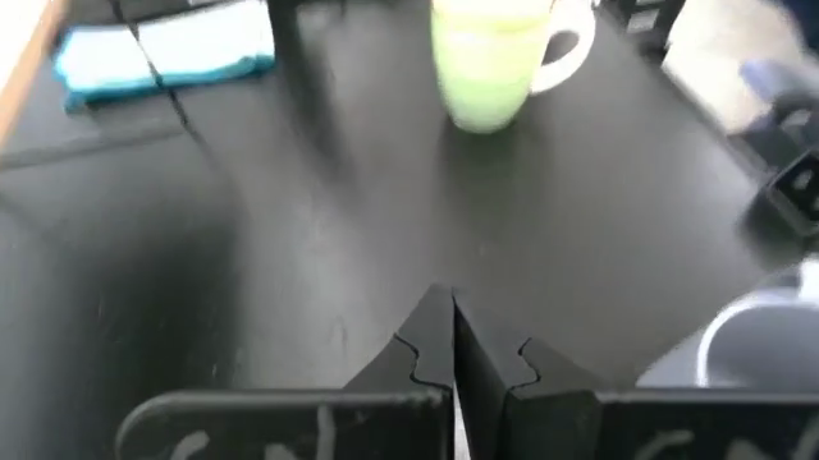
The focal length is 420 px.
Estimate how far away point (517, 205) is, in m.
0.312
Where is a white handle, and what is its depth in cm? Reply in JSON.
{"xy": [547, 78], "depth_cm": 33.6}
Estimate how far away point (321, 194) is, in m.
0.327
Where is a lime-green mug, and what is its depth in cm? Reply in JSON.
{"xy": [493, 33], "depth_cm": 27.2}
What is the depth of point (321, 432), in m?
0.036
